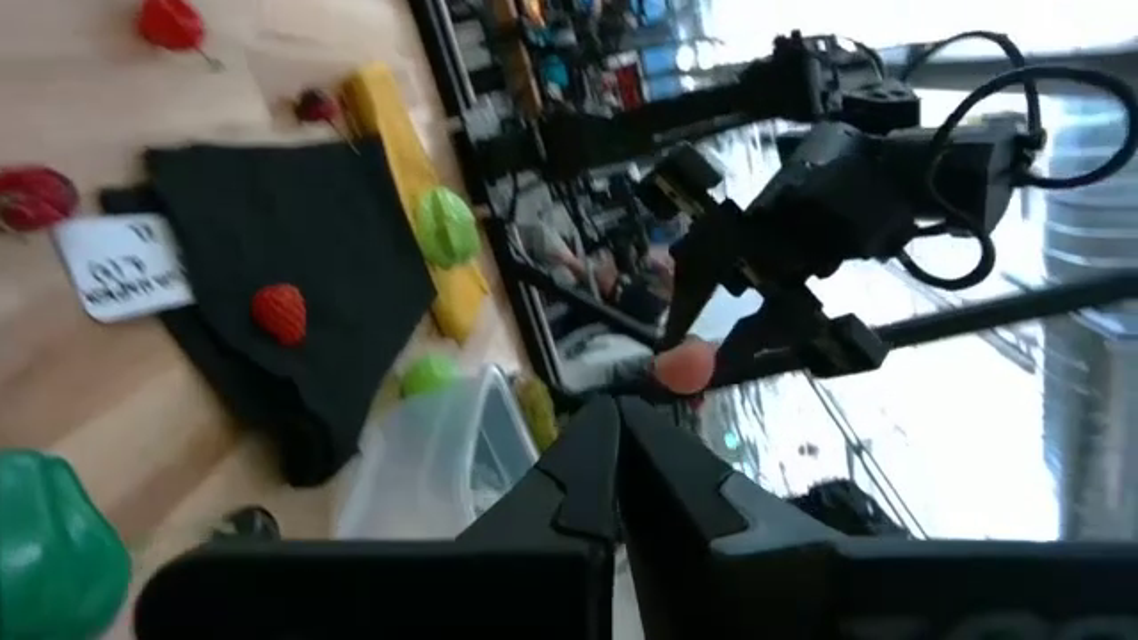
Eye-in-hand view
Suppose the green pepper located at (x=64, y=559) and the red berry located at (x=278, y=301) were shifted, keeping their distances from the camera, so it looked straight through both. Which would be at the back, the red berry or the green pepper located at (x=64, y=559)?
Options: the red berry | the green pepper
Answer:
the red berry
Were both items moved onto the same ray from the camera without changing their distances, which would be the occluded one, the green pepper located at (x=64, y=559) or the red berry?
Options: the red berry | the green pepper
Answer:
the red berry
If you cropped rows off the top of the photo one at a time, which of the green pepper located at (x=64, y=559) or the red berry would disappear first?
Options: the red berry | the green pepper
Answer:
the red berry
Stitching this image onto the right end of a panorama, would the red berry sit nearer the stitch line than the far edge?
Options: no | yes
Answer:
yes
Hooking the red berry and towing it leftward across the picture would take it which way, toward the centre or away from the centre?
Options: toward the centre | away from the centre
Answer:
away from the centre
